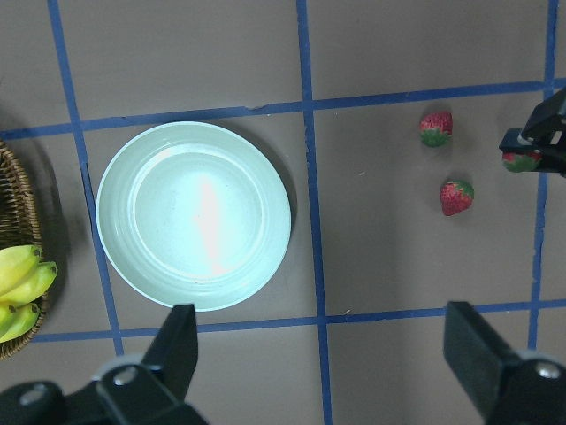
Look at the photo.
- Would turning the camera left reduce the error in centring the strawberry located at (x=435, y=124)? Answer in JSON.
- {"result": "no"}
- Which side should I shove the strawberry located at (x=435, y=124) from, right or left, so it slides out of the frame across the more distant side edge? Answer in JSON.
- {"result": "right"}
